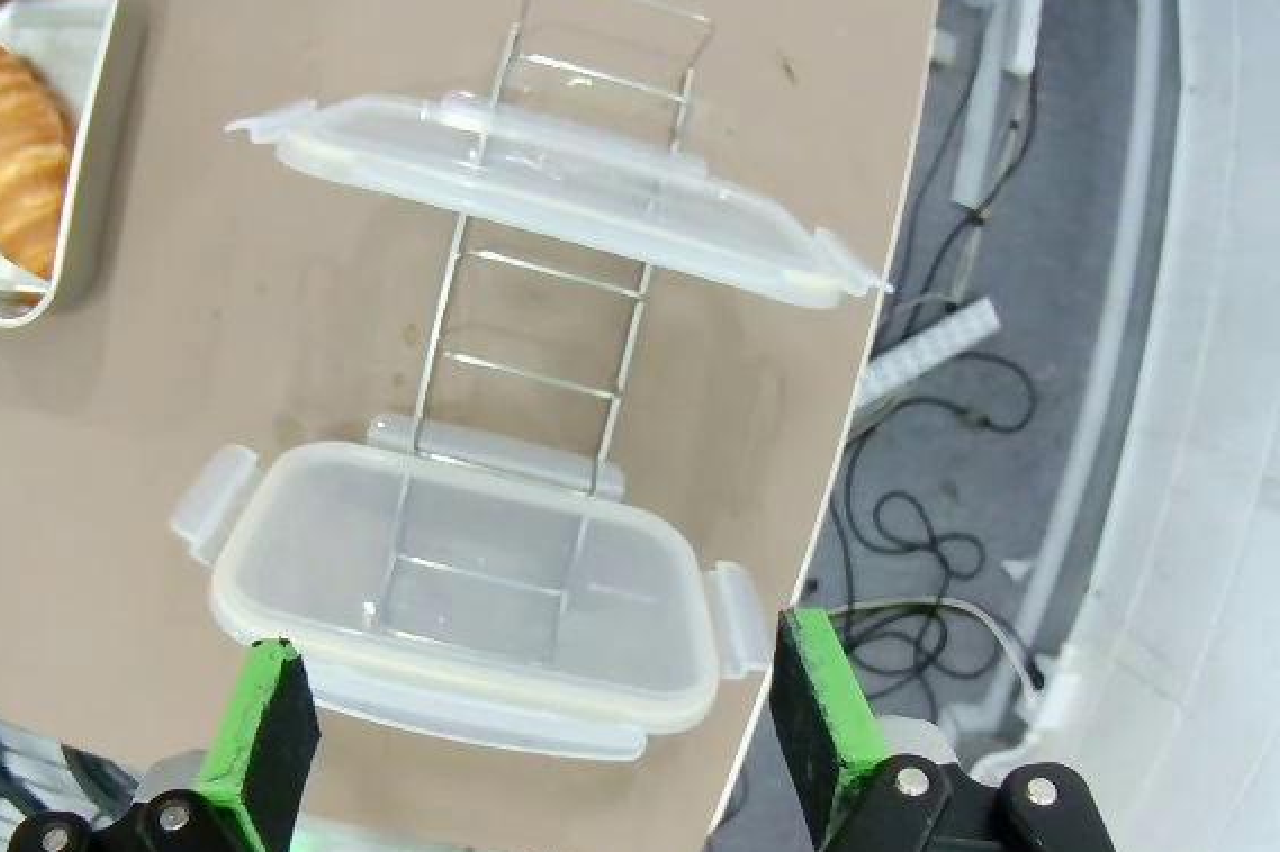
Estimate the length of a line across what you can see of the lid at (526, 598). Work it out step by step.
Real size ~ 18.7 cm
Edges: (234, 525), (714, 645)
Apparent size = sqrt((714 - 234)**2 + (645 - 525)**2) = 495 px
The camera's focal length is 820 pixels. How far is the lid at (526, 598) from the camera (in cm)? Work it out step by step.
Distance = focal length * real size / apparent size = 820 * 18.7 / 495 = 31.0 cm
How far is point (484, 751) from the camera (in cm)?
43.4
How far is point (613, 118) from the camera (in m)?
0.365
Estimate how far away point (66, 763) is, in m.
0.575
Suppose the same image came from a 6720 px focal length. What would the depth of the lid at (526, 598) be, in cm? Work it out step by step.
Distance = focal length * real size / apparent size = 6720 * 18.7 / 495 = 253.9 cm
